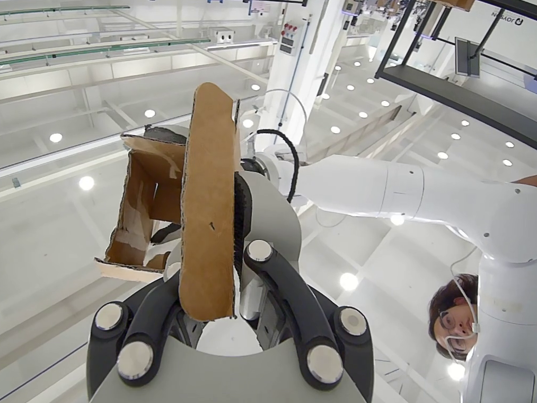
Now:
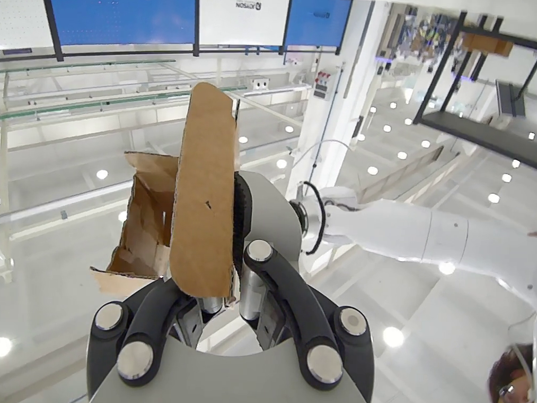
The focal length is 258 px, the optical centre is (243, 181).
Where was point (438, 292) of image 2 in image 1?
[388, 241]
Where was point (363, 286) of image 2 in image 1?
[326, 239]
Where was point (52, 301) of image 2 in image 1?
[15, 273]
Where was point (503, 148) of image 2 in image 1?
[459, 103]
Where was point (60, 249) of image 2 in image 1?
[17, 219]
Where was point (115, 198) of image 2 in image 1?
[72, 162]
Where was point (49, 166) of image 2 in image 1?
out of view
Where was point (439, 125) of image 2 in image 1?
[400, 79]
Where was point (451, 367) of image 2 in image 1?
[402, 304]
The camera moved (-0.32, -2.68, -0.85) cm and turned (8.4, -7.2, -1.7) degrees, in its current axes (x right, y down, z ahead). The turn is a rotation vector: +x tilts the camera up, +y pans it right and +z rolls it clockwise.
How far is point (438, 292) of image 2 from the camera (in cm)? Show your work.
Same point in image 1: (388, 241)
Lens distortion: too large to triangulate
Depth by eye: about 349.8 cm
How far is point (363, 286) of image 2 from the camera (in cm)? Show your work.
Same point in image 1: (326, 239)
Lens distortion: too large to triangulate
Depth by eye: about 360.7 cm
